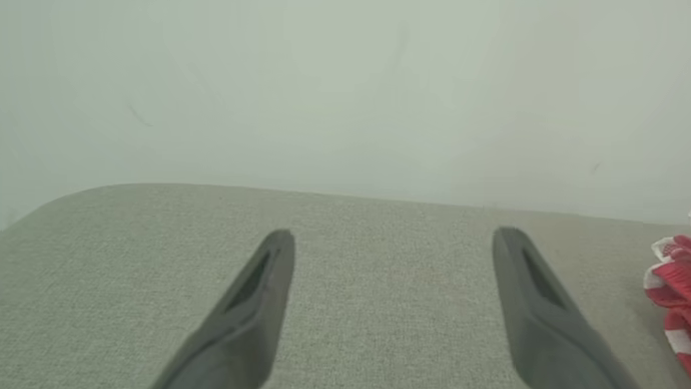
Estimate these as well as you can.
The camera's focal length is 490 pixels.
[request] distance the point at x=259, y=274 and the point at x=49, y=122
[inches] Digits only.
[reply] 25.4
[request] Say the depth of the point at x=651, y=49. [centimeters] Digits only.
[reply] 54.4
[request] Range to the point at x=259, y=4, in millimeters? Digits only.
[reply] 561
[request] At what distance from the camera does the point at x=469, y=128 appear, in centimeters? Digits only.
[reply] 59.6
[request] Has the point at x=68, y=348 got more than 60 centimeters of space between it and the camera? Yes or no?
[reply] no
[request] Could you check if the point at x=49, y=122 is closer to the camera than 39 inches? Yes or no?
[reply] yes
